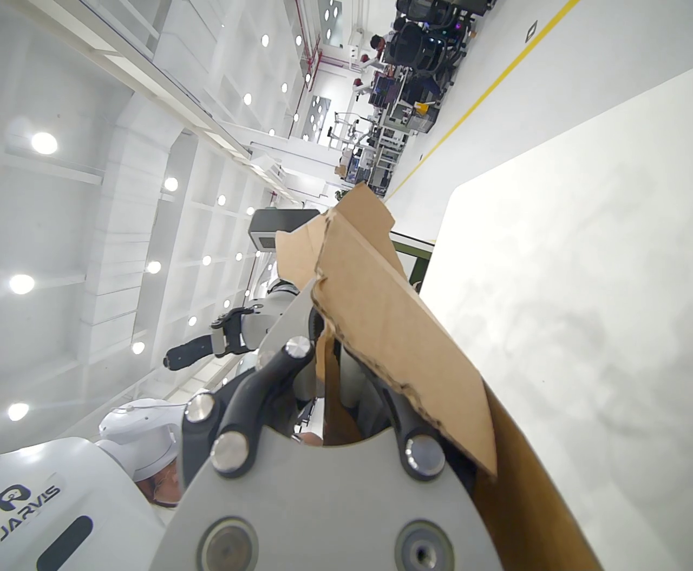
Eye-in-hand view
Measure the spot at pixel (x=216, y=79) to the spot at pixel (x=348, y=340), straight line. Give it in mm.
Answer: They're about 5917 mm apart.
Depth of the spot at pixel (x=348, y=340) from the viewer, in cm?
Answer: Approximately 6.8 cm.
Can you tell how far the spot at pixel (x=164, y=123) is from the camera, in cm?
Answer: Approximately 403.1 cm.
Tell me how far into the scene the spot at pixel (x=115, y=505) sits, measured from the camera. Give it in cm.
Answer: It's 29.4 cm away.
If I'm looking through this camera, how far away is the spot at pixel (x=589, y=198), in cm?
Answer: 25.7 cm from the camera.
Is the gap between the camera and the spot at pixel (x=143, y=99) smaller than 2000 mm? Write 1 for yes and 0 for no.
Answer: 0
